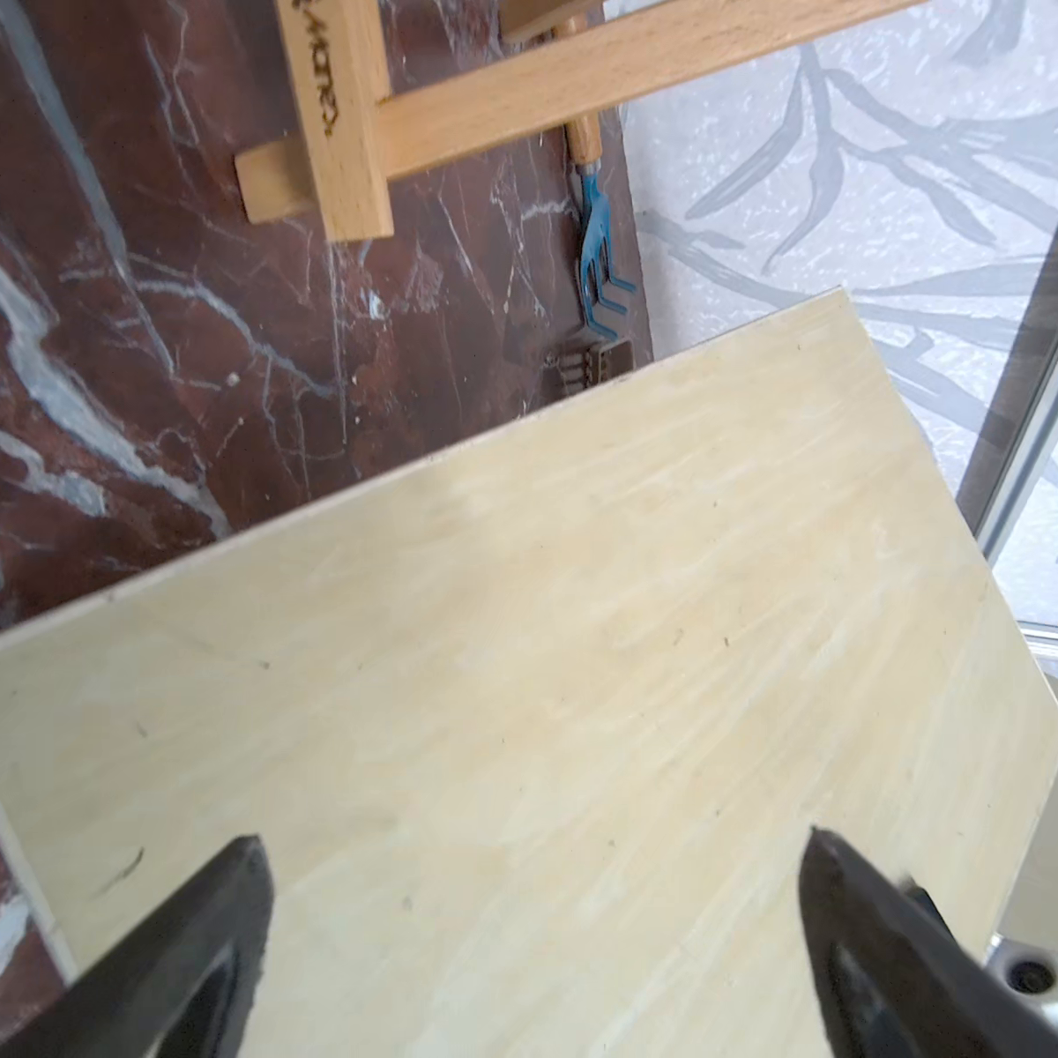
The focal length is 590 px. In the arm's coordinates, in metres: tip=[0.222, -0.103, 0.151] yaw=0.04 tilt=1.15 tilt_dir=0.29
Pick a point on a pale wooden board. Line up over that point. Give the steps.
Pale wooden board: at (530, 685)
Where the gripper would land: (104, 703)
Error right in the image ≈ 0.088 m
Error up in the image ≈ -0.024 m, after correcting for the viewing angle (in raw pixels, the point is above the landing spot)
Image right, in the arm's axes = (cos(yaw), sin(yaw)) = (cos(0.04), sin(0.04)) = (0.999, 0.040)
Image up, in the arm's axes = (-sin(yaw), cos(yaw)) = (-0.040, 0.999)
Move = error right × image right + error up × image up = 0.088 × (0.999, 0.040) + (-0.024) × (-0.040, 0.999) = (0.089, -0.020) m
Goal = tip + move = (0.222, -0.103) + (0.089, -0.020) = (0.311, -0.123) m
Length of the move = √(0.089² + (-0.020)²) = 0.091 m
Lined up to begin with (within 0.02 m)? 0.091 ≥ 0.02, so no
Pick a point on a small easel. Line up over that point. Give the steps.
Small easel: at (371, 137)
Where the gripper would land: (104, 703)
Error right in the image ≈ 0.076 m
Error up in the image ≈ 0.130 m
Image right, in the arm's axes = (cos(yaw), sin(yaw)) = (cos(0.04), sin(0.04)) = (0.999, 0.040)
Image up, in the arm's axes = (-sin(yaw), cos(yaw)) = (-0.040, 0.999)
Move = error right × image right + error up × image up = 0.076 × (0.999, 0.040) + 0.130 × (-0.040, 0.999) = (0.071, 0.133) m
Goal = tip + move = (0.222, -0.103) + (0.071, 0.133) = (0.293, 0.030) m
Length of the move = √(0.071² + 0.133²) = 0.151 m
Lined up to begin with (within 0.02 m)? 0.151 ≥ 0.02, so no
